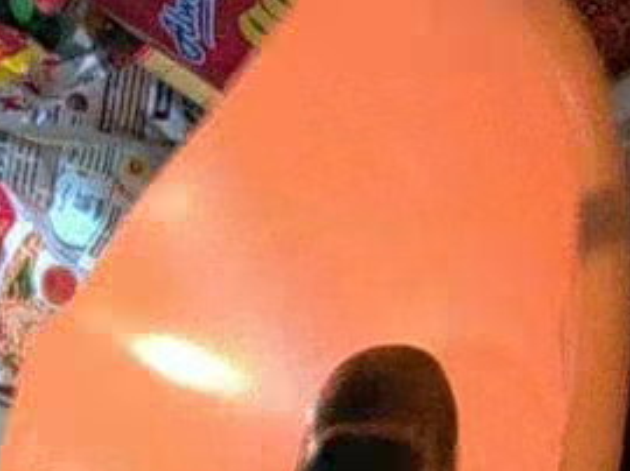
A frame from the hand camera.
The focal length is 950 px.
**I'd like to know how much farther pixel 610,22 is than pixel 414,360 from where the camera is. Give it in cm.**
8.9 cm.

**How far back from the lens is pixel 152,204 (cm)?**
24.0 cm.

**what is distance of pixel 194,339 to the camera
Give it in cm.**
23.7 cm.

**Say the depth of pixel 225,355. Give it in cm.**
23.1 cm.

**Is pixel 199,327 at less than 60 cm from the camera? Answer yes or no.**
Yes.

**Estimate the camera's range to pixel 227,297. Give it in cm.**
22.9 cm.

